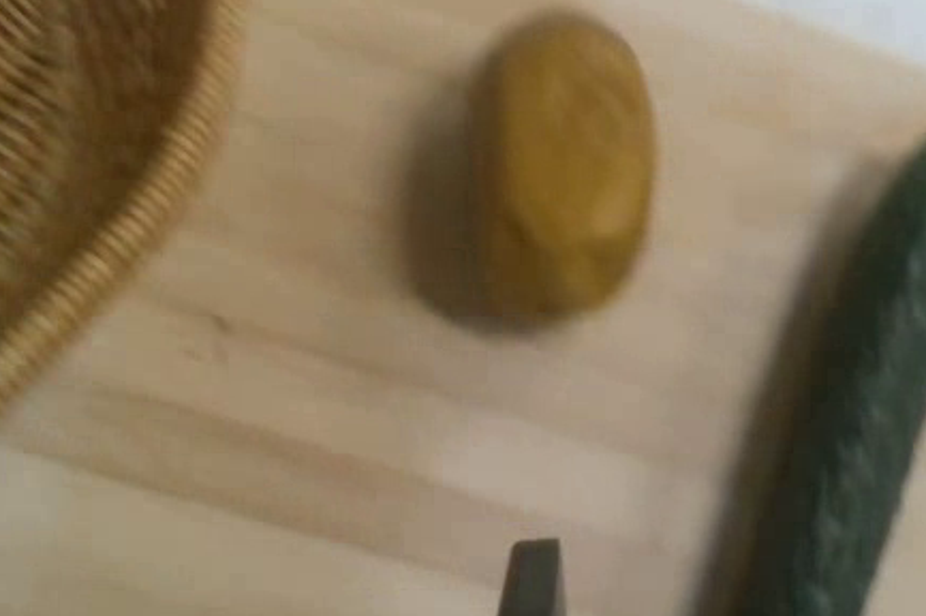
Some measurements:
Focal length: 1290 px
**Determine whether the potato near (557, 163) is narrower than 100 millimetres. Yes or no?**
yes

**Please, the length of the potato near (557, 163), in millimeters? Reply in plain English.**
My estimate is 86 millimetres.

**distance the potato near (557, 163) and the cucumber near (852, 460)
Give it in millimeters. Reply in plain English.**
I get 112 millimetres.

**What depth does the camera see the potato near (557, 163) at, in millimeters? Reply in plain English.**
About 334 millimetres.

